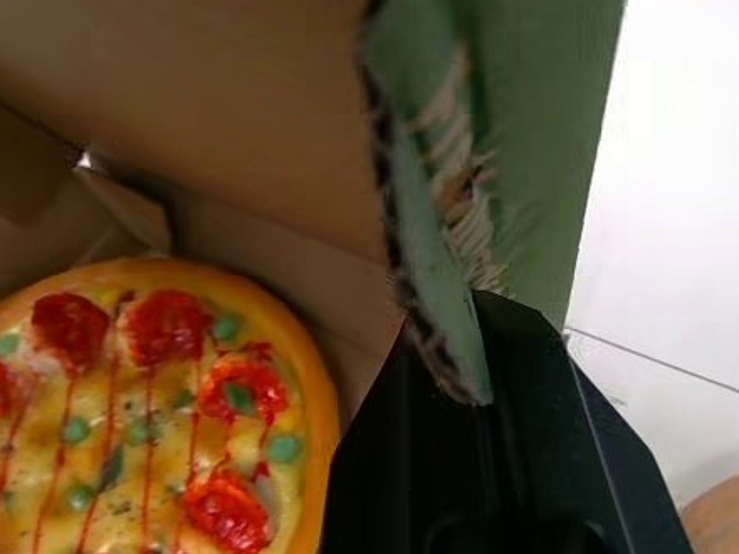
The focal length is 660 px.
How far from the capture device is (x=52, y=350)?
0.800 ft

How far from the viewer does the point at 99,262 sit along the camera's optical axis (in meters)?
0.28

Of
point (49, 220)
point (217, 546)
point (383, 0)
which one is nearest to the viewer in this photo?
point (383, 0)

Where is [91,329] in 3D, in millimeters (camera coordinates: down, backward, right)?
(19, -248, -102)

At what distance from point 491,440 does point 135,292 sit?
219 mm

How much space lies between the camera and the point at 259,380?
0.776 feet

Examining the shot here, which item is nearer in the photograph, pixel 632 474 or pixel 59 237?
pixel 632 474

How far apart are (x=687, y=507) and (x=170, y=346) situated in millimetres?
190

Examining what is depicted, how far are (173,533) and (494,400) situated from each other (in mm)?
173

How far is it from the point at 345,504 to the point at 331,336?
0.681 ft

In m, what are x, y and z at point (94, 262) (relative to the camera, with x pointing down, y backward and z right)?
(-0.006, -0.276, -0.112)

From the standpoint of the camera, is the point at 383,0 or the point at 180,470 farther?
the point at 180,470

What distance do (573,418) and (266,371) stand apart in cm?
18.3

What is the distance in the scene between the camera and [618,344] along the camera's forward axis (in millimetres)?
261

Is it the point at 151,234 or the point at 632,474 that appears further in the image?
the point at 151,234

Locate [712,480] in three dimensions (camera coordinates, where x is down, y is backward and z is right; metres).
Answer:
(0.073, -0.226, 0.122)

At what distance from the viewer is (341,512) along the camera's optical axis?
62mm

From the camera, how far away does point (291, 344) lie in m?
0.24

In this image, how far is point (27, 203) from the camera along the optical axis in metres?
0.27

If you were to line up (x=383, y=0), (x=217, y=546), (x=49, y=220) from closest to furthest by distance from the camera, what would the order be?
(x=383, y=0) → (x=217, y=546) → (x=49, y=220)

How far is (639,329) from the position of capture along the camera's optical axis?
10.40 inches

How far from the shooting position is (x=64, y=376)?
0.789 feet
